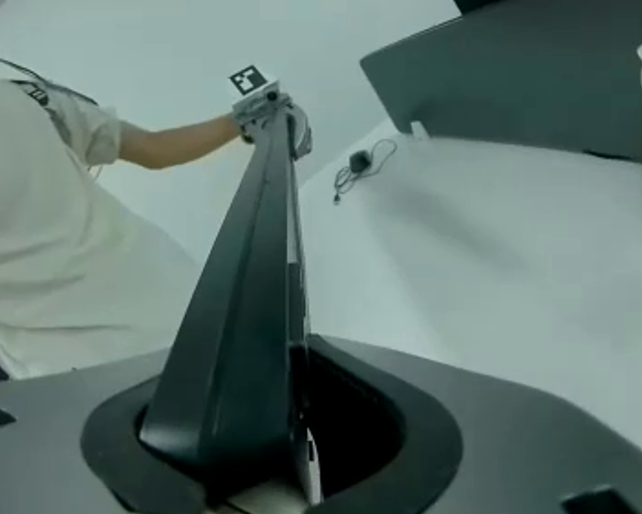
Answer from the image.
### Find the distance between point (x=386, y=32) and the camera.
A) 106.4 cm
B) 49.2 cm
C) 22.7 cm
A) 106.4 cm

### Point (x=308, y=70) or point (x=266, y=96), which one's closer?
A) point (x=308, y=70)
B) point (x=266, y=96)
B) point (x=266, y=96)

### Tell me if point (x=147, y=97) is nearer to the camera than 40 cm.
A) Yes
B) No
B) No

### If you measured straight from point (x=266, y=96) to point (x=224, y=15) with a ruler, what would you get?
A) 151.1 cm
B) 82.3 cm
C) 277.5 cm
B) 82.3 cm

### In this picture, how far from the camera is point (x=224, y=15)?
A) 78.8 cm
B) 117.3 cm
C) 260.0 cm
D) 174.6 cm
A) 78.8 cm

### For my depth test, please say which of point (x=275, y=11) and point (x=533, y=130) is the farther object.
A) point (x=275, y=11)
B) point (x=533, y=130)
A) point (x=275, y=11)

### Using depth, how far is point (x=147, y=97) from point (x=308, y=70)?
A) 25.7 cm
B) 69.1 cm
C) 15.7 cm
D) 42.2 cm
B) 69.1 cm

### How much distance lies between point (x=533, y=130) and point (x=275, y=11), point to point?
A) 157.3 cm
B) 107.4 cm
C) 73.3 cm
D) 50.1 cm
B) 107.4 cm

